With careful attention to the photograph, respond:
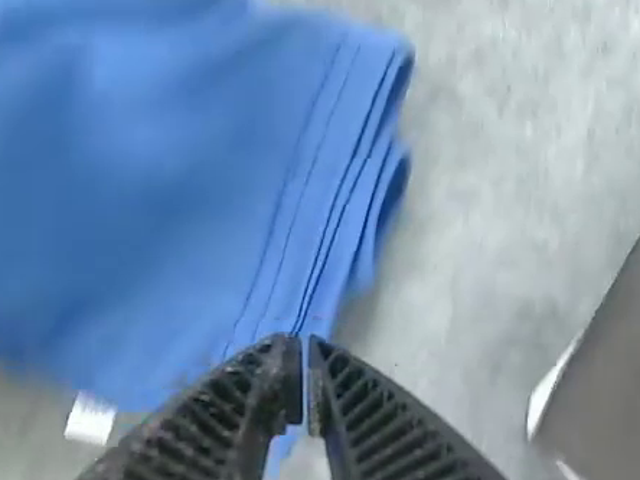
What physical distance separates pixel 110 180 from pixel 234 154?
0.139ft

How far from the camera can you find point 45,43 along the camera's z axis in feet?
0.72

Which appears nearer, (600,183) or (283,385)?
(283,385)

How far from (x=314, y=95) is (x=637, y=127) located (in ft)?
0.44

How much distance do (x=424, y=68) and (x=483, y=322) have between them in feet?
0.33

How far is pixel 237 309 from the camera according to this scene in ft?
0.75

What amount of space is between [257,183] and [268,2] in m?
0.07

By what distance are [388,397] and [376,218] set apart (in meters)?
0.13

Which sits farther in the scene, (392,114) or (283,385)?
(392,114)

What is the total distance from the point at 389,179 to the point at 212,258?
2.72 inches

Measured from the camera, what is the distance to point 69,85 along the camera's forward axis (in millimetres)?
222

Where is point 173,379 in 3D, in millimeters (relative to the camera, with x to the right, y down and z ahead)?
(-51, 49, 229)

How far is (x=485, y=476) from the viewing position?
9.1 centimetres

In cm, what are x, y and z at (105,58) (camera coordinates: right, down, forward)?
(-7.1, -6.1, 22.5)

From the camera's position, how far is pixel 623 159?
26.2 cm

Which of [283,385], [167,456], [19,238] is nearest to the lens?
[167,456]

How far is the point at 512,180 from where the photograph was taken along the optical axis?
25.5 cm

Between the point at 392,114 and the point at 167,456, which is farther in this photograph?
the point at 392,114

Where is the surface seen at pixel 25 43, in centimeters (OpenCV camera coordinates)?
(-9.5, -6.3, 21.9)

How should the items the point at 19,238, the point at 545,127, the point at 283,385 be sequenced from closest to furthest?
the point at 283,385
the point at 19,238
the point at 545,127

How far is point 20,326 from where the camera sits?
0.738 feet

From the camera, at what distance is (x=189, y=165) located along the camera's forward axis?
0.750ft

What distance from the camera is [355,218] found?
0.749ft
